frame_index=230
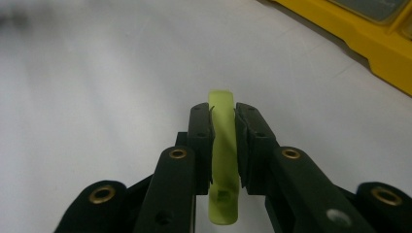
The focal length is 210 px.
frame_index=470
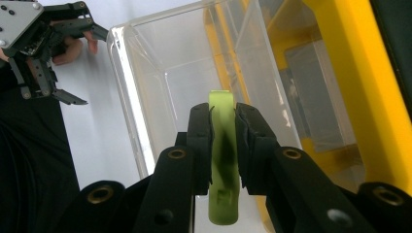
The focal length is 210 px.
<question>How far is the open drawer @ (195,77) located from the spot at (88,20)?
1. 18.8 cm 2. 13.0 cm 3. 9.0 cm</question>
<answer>1</answer>
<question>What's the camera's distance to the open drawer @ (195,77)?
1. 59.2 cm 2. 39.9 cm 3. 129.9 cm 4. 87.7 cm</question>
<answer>2</answer>
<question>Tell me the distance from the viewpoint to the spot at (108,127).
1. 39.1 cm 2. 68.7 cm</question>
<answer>1</answer>
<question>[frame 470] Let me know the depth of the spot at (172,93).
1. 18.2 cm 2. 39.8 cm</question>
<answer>2</answer>
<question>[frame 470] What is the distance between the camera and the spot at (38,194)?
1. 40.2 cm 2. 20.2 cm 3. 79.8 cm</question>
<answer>1</answer>
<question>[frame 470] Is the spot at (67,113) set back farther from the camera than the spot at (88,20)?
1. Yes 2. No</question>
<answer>1</answer>
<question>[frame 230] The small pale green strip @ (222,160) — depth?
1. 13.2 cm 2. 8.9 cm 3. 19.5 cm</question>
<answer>2</answer>
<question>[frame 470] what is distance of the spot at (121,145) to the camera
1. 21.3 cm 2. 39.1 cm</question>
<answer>2</answer>
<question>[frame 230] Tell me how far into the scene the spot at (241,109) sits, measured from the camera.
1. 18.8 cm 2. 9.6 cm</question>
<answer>2</answer>
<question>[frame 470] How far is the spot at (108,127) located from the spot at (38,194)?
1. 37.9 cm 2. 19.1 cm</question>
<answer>2</answer>
